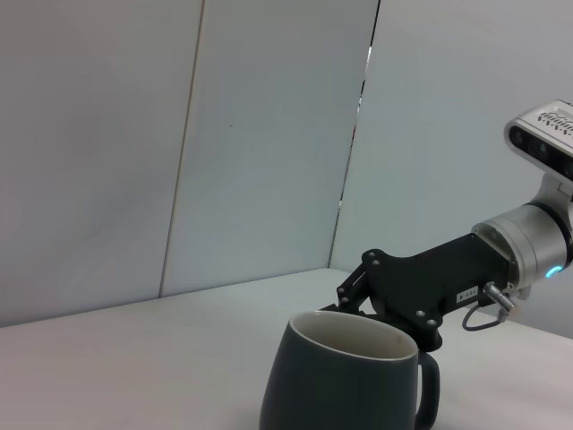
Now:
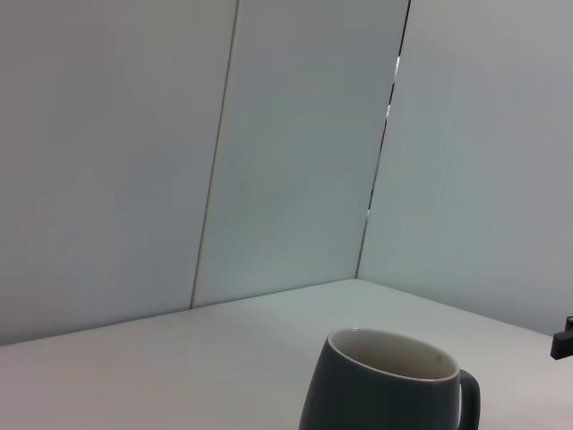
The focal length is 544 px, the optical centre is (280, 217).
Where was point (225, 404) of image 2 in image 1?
[189, 387]
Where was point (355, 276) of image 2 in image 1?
[328, 265]
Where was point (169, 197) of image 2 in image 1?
[138, 185]
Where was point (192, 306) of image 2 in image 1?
[160, 295]
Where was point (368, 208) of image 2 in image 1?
[340, 199]
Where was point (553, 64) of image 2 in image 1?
[519, 59]
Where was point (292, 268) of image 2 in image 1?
[263, 258]
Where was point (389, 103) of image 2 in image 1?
[361, 95]
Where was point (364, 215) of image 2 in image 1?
[336, 206]
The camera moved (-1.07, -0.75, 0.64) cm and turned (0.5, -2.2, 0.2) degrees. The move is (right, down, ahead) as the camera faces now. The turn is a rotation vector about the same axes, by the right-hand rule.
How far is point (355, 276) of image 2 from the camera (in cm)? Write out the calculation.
Same point in image 1: (328, 265)
Lens distortion: small
Corrected for the turn = (328, 265) rotated by (-0.5, 2.2, -0.2) degrees = (349, 270)
Disparity in x = 349 - 355 = -6 px, too small to triangulate
Depth ~ 97.7 cm
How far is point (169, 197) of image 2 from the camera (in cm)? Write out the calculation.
Same point in image 1: (138, 185)
Lens distortion: small
Corrected for the turn = (138, 185) rotated by (-0.5, 2.2, -0.2) degrees = (160, 190)
Disparity in x = 160 - 169 = -9 px, too small to triangulate
Depth ~ 57.2 cm
